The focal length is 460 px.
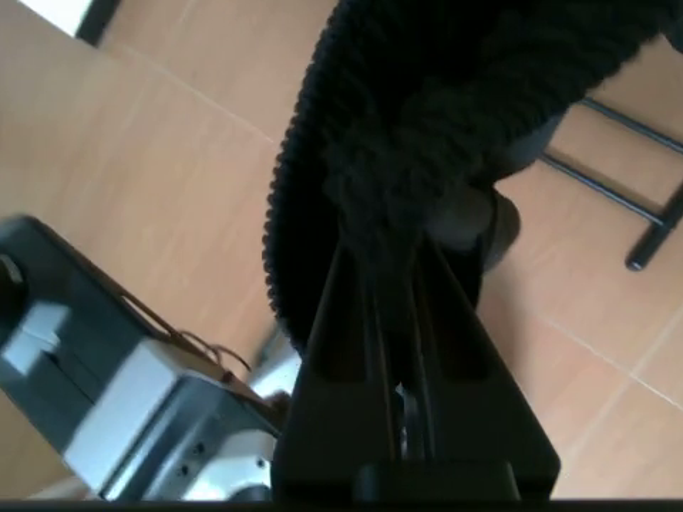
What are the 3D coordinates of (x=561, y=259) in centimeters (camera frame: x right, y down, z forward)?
(54.2, 1.0, 113.7)

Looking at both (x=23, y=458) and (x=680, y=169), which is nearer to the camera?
(x=680, y=169)

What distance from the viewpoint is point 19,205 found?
177.2 cm

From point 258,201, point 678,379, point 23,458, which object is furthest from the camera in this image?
point 23,458

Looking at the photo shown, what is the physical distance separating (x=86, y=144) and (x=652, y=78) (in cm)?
174.0

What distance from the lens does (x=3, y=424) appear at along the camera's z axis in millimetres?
1771

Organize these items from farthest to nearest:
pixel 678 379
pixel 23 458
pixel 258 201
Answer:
pixel 23 458 → pixel 258 201 → pixel 678 379

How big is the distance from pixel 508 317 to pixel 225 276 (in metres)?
0.832

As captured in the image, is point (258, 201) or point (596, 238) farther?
point (258, 201)

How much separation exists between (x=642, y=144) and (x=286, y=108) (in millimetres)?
941

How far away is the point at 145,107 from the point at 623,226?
4.842ft

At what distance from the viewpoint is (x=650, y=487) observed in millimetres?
1056

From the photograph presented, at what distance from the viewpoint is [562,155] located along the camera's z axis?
3.757 ft

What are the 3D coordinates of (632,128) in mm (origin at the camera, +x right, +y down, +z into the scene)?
(691, -302, 1089)

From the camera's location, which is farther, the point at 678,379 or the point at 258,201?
the point at 258,201

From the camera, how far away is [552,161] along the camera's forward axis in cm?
114.2

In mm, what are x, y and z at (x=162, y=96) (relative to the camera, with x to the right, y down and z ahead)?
(-590, -528, 1547)

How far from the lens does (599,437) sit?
1.096 m

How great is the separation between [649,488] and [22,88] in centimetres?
237.4

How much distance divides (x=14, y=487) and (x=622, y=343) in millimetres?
2097

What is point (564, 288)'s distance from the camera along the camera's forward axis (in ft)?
3.716

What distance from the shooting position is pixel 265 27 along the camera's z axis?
1420mm

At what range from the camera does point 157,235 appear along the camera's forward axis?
153.9 cm
